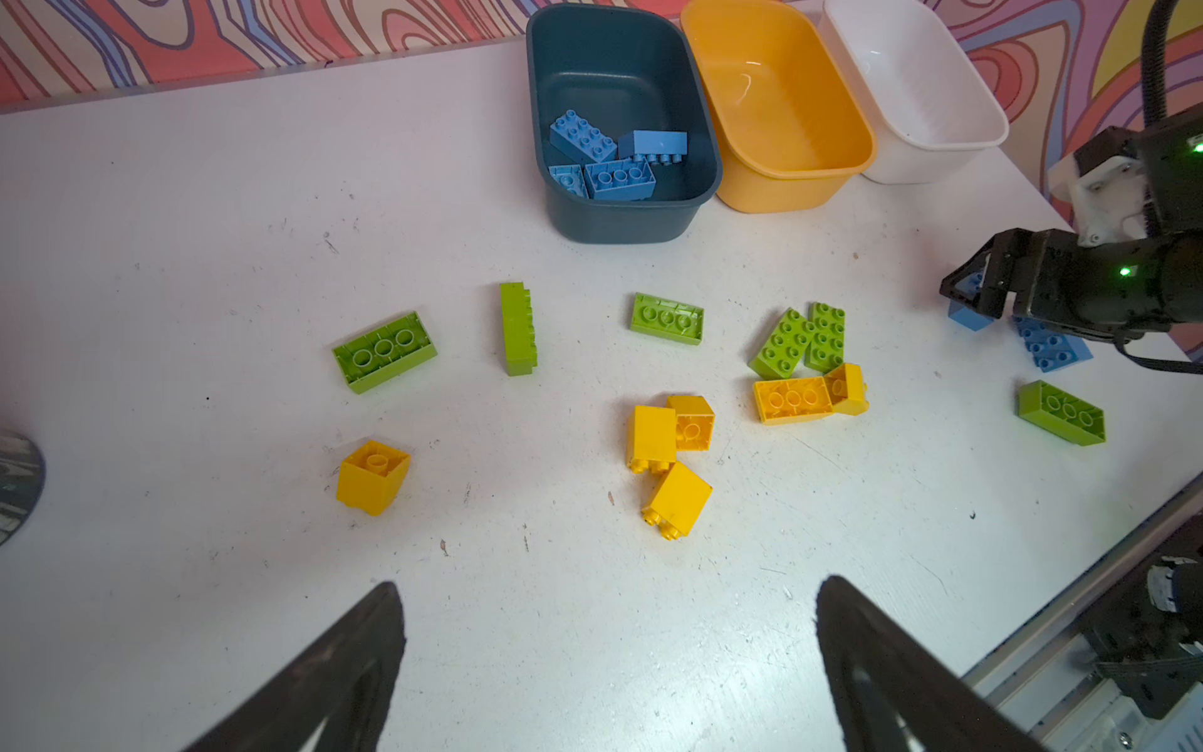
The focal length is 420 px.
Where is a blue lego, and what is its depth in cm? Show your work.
Location: (578, 139)
Endpoints: (554, 121), (606, 160)
Apparent size = sqrt((606 - 554)**2 + (160 - 121)**2) = 65 px
Real size ~ 6.4 cm
Depth = focal length * real size / apparent size = 420 * 6.4 / 65 = 41.4 cm
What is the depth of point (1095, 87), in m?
0.511
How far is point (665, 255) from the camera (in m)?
0.413
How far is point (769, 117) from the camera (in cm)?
50.6
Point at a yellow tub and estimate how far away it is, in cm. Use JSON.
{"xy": [796, 134], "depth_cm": 50.1}
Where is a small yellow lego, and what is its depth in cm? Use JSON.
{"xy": [373, 471], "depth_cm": 28.4}
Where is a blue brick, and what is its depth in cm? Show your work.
Location: (620, 181)
Endpoints: (588, 185), (654, 176)
Apparent size = sqrt((654 - 588)**2 + (185 - 176)**2) = 67 px
Real size ~ 6.7 cm
Depth = focal length * real size / apparent size = 420 * 6.7 / 67 = 42.0 cm
